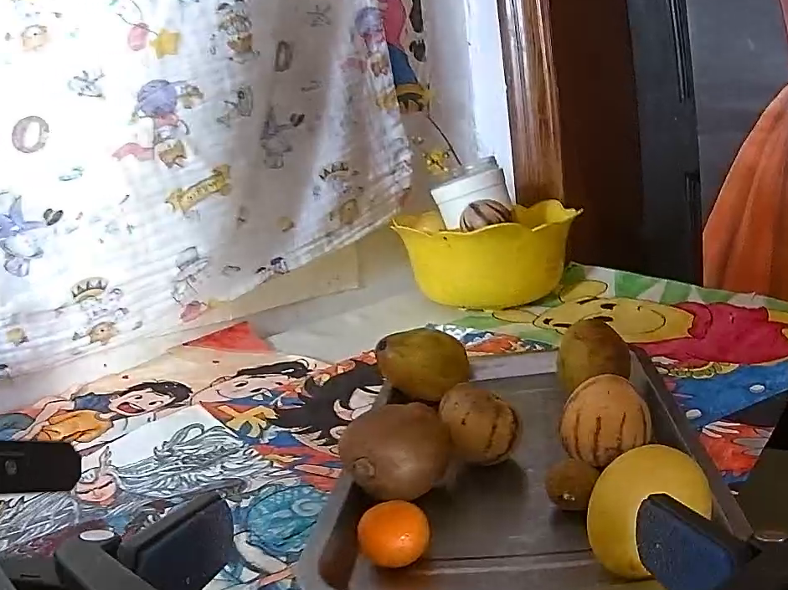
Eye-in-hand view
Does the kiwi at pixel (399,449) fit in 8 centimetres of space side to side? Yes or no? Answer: yes
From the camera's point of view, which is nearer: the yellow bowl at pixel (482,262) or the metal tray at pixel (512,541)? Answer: the metal tray
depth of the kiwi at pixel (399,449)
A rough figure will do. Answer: approximately 32 centimetres
